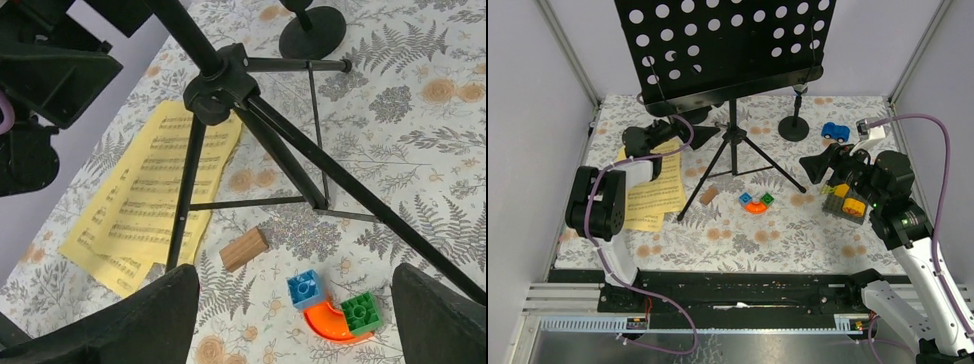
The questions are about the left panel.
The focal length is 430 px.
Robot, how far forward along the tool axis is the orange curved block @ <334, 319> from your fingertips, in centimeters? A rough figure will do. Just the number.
13
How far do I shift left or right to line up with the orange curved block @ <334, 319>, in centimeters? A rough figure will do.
4 to the right
